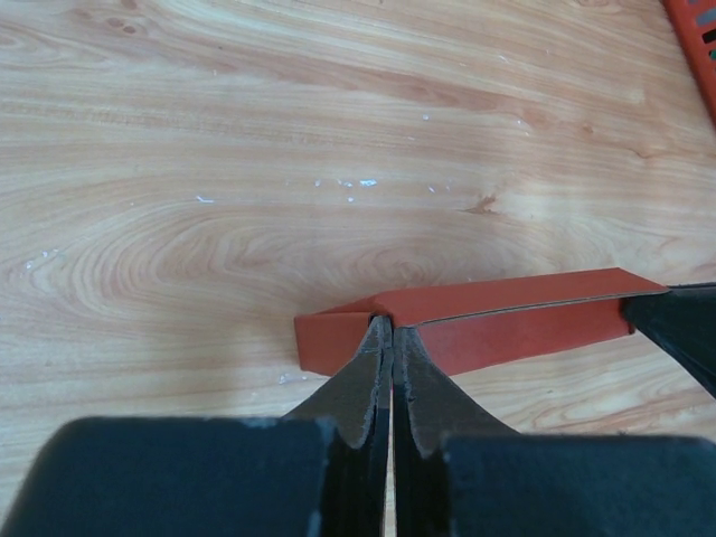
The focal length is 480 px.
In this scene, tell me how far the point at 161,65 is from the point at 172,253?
0.261 ft

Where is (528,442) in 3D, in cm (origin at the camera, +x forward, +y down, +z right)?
(3.2, 1.2, 1.2)

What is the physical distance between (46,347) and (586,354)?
28.7cm

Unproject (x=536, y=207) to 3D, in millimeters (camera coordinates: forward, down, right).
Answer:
(292, -38, 111)

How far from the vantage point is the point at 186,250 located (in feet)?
0.681

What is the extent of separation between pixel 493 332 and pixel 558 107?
204mm

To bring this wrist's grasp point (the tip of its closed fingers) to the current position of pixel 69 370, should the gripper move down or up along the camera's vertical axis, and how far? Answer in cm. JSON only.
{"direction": "down", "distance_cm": 1.9}

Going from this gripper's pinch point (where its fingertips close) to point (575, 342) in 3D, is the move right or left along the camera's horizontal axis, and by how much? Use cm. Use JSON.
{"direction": "right", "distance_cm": 8.1}

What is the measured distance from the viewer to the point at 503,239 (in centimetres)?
28.0

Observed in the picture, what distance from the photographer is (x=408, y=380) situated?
0.096 m

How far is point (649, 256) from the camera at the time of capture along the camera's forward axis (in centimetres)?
33.6

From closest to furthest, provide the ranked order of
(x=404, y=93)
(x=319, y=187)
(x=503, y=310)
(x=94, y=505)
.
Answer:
(x=94, y=505)
(x=503, y=310)
(x=319, y=187)
(x=404, y=93)

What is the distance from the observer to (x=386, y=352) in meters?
0.115

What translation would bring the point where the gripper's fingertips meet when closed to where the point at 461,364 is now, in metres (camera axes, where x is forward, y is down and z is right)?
(0.022, 0.016, 0.027)

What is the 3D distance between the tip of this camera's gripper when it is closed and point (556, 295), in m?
0.067

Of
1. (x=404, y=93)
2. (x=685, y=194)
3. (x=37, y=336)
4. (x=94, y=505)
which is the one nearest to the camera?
(x=94, y=505)

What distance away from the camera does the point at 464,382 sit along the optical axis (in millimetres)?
259

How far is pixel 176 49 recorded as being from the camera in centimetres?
21.3

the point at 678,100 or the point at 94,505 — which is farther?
the point at 678,100

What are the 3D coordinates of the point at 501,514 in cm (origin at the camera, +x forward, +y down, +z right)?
(2.9, 1.5, 0.9)

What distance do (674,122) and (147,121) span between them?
0.376 meters

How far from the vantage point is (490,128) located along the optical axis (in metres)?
0.282

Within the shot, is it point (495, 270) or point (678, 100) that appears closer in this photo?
point (495, 270)

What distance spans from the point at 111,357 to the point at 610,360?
0.289m

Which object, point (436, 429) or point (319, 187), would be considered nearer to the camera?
point (436, 429)

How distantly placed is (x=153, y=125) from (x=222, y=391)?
11.4cm

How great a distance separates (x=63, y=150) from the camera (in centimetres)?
19.3
